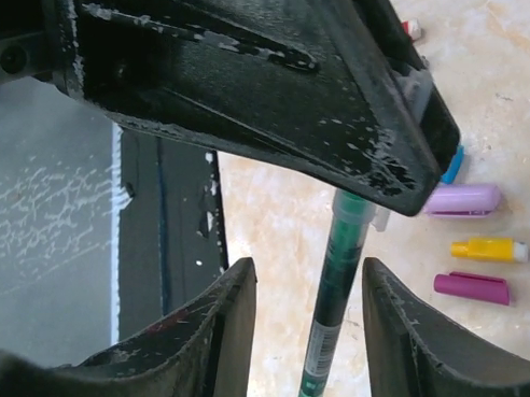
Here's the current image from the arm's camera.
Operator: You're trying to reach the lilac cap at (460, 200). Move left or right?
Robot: right
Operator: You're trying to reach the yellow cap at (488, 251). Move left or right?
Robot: right
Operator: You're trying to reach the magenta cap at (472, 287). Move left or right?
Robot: right
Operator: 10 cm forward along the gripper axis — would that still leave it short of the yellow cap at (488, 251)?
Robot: No.
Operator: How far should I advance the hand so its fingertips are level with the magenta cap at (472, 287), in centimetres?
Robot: 5
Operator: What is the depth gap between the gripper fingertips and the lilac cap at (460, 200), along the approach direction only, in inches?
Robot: 4
